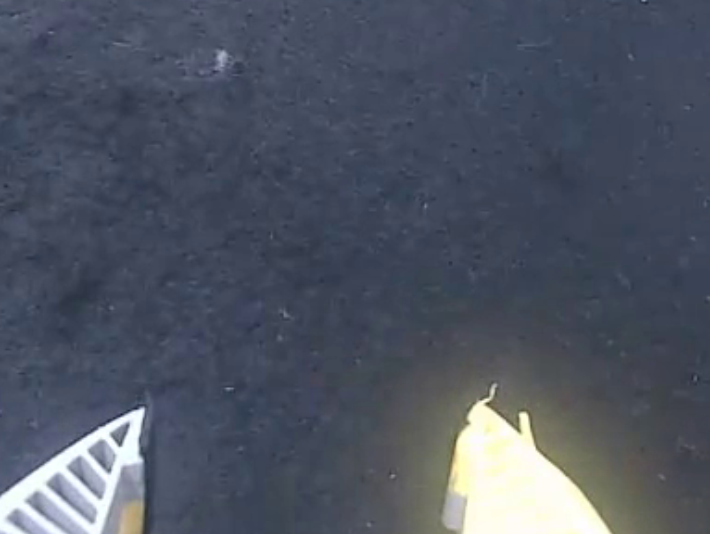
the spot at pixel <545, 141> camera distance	10.8 inches
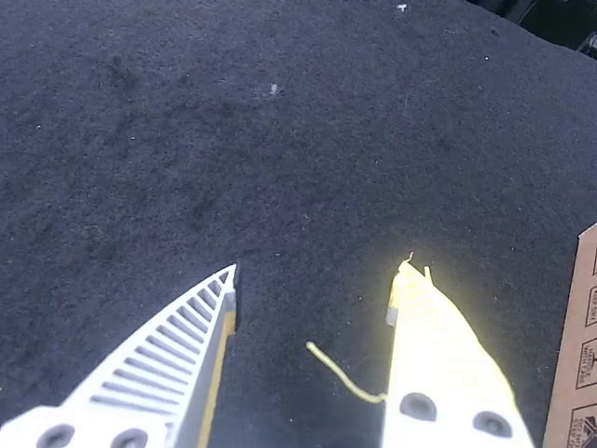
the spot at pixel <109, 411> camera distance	3.1 inches
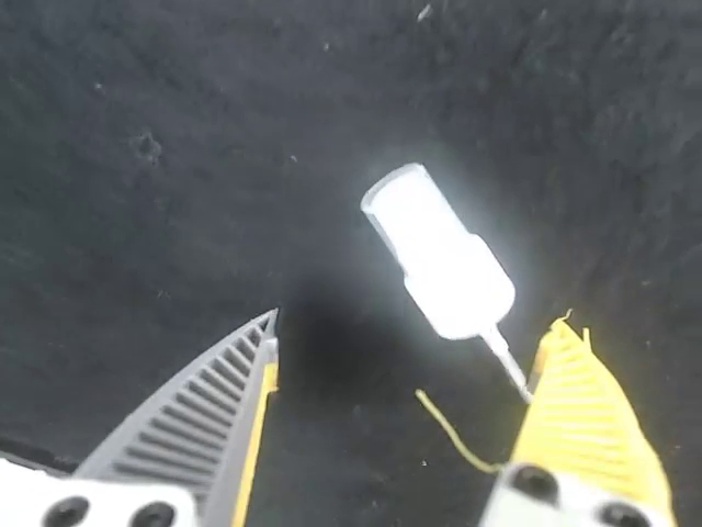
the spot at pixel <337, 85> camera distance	4.4 inches
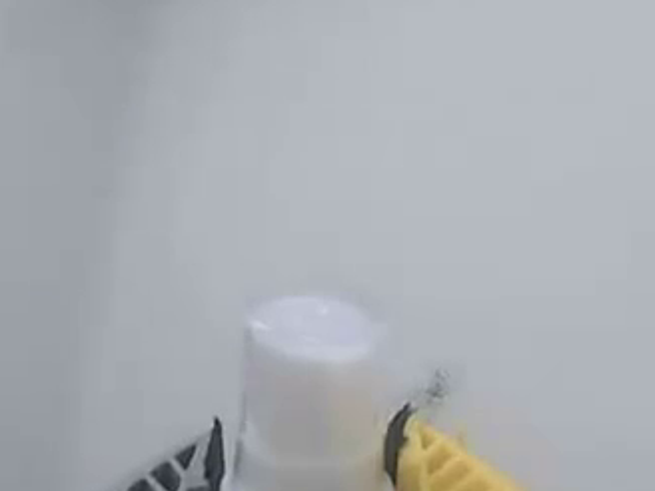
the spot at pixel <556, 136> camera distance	22.5 inches
